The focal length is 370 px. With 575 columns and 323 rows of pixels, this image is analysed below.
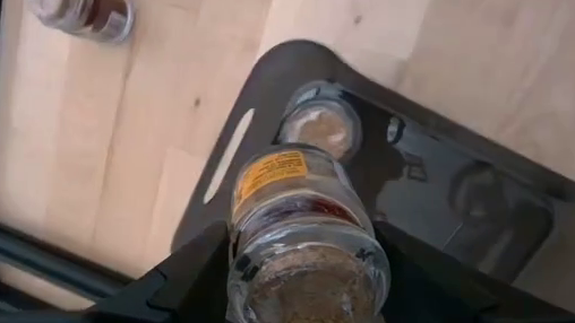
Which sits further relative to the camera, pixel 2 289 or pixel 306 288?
pixel 2 289

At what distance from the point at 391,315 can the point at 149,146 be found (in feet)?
0.726

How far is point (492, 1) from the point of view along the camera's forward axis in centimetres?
22.1

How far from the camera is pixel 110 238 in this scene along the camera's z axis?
0.278 meters

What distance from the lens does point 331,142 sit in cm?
18.0

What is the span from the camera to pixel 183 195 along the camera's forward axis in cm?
26.4

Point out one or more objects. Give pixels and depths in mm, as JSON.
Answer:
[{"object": "small round spice jar", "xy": [295, 216], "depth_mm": 84}]

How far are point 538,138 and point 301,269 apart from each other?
0.210 m

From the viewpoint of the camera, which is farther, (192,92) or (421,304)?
(192,92)

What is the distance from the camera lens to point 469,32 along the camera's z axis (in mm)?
225

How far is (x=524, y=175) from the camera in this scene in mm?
226

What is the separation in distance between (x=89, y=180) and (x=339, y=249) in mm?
257

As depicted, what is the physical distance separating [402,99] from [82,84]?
0.748 ft

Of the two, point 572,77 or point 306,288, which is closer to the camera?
point 306,288

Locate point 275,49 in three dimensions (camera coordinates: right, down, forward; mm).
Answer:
(-8, -73, 243)

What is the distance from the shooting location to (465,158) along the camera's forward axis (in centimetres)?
23.1

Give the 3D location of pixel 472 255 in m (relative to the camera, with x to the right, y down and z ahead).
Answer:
(0.117, 0.060, 0.236)

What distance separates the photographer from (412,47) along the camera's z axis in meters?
0.230
